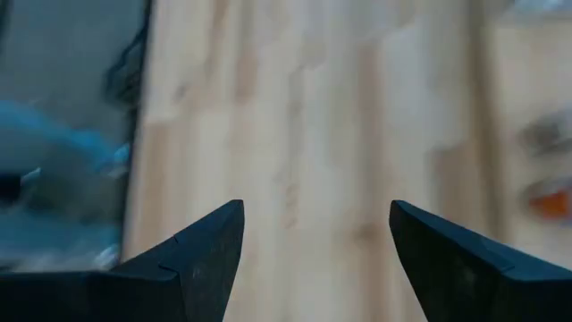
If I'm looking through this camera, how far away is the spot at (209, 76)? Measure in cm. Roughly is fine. It's 43 cm away.
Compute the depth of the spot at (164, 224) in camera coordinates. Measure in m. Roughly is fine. The spot at (164, 224) sits about 0.39 m away.
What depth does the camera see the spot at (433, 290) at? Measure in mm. About 79 mm from the camera.
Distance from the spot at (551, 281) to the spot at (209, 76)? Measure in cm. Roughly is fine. I get 45 cm.
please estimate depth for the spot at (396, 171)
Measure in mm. 370 mm, roughly.
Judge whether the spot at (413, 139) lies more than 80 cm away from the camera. no
